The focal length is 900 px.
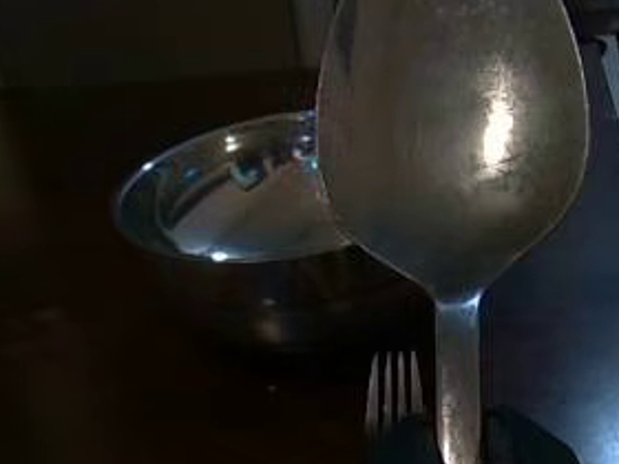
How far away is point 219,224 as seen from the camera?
436 millimetres

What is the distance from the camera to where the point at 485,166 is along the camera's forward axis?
0.114 metres

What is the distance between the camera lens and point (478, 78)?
11.7 centimetres

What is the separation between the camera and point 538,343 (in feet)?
1.246

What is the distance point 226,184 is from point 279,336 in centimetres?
11.4

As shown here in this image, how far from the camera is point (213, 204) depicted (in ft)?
1.454

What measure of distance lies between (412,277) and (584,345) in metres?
0.277

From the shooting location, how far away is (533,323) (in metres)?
0.393

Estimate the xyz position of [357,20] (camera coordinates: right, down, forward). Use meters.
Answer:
(0.007, -0.030, 0.130)

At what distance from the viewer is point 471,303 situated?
0.389ft

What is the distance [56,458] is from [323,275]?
135 millimetres

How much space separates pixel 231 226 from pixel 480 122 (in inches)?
12.82

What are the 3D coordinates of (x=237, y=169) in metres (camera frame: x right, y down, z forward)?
(-0.035, -0.031, 0.456)

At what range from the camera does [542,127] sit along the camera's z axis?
117mm

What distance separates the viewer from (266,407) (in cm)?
37.0

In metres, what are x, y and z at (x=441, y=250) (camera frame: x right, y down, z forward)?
(0.017, 0.003, 0.117)

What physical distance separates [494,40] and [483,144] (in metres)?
0.015

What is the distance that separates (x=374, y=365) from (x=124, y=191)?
145 mm
